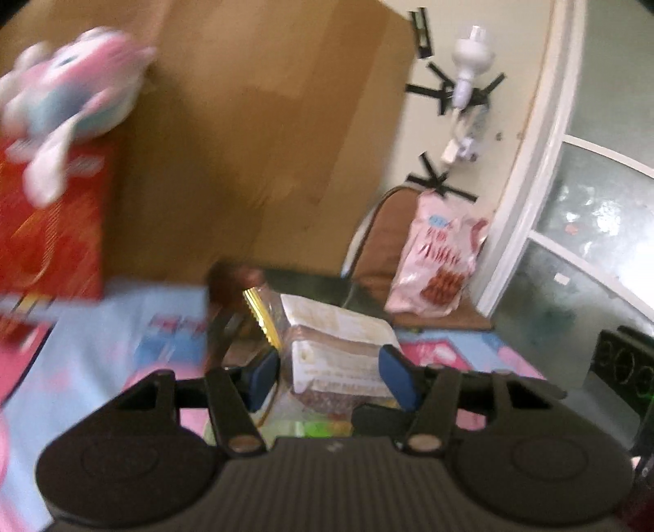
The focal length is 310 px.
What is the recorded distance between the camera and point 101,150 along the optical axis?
231 mm

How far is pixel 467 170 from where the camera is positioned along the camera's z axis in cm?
60.4

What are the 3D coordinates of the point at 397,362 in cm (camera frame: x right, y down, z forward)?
(2.6, 3.3, 11.9)

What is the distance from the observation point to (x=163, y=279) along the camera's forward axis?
1.366ft

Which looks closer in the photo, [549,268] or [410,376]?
[410,376]

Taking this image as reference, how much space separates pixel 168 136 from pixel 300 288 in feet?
0.933

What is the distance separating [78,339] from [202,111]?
1.072ft

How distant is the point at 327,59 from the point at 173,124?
241 mm

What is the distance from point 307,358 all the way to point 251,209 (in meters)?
0.365

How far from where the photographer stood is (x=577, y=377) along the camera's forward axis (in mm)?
498

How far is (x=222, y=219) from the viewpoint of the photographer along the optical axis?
0.439 m

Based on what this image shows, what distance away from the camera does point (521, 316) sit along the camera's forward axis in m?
0.656

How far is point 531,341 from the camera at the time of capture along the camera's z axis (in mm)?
624

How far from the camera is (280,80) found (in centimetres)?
35.9

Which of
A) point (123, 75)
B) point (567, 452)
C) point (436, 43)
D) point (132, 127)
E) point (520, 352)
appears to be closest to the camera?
point (567, 452)

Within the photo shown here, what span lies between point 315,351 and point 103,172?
301 mm

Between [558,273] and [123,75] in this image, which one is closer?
[123,75]

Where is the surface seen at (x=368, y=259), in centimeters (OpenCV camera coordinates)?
(6.5, -4.3, 58.7)

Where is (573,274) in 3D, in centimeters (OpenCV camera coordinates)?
(54.4, -1.5, 53.7)

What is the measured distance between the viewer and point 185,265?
443 millimetres

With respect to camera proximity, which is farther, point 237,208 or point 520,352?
point 520,352

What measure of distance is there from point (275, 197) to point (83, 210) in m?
0.287

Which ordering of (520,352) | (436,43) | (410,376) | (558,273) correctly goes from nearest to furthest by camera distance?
(410,376) < (436,43) < (558,273) < (520,352)
